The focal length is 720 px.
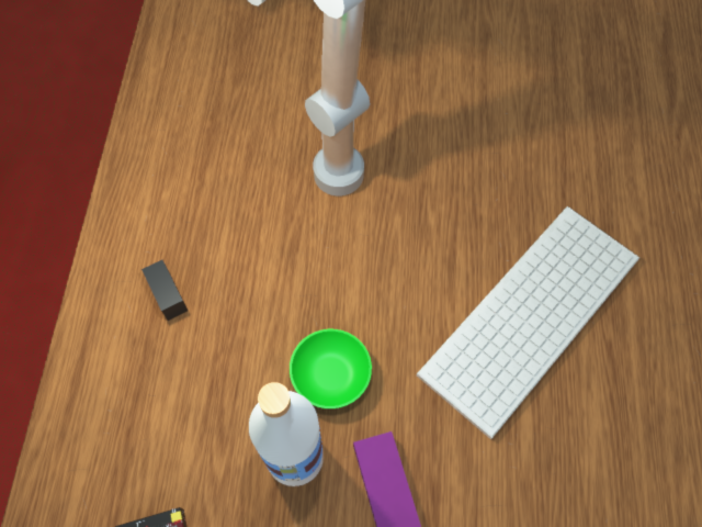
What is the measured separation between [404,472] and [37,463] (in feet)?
1.581

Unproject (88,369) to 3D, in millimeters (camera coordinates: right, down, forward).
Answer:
(-366, 148, 1001)

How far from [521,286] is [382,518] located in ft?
1.257

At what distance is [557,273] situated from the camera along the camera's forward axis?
1048 mm

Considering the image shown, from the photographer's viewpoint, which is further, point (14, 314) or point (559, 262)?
point (14, 314)

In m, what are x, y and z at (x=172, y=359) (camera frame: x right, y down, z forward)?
(-0.250, 0.135, 1.008)

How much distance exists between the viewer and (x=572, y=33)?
1.265 metres

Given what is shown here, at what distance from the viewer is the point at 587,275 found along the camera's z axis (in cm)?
104.7

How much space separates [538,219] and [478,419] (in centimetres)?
33.5

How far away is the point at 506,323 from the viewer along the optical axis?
40.08 inches

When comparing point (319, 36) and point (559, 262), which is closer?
point (559, 262)

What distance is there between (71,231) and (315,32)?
1.199 metres

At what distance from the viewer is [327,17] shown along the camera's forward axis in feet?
2.614

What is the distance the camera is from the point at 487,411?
3.164 feet

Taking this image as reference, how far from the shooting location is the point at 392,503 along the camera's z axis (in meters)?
0.901

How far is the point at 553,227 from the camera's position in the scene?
1084 millimetres

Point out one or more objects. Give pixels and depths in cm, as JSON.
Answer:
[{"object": "keyboard", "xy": [527, 321], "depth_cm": 102.0}, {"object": "bottle", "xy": [286, 435], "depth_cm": 73.9}, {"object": "block", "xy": [165, 290], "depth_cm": 100.9}, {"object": "bowl", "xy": [330, 368], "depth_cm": 99.9}]

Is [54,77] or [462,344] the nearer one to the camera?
[462,344]
